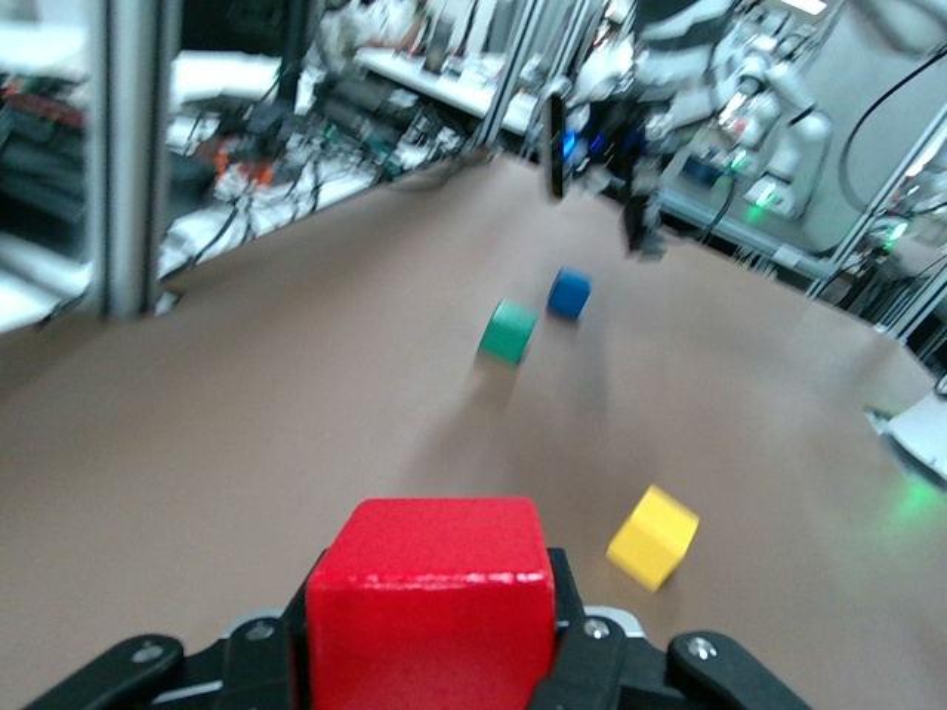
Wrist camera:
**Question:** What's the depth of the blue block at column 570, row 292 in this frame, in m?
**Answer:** 0.818 m

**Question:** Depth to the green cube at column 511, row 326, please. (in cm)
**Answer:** 64.9 cm

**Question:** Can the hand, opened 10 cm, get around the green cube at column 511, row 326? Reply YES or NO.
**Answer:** YES

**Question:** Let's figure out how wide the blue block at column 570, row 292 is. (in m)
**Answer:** 0.053 m

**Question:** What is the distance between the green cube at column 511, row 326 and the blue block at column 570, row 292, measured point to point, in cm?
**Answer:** 20.3 cm

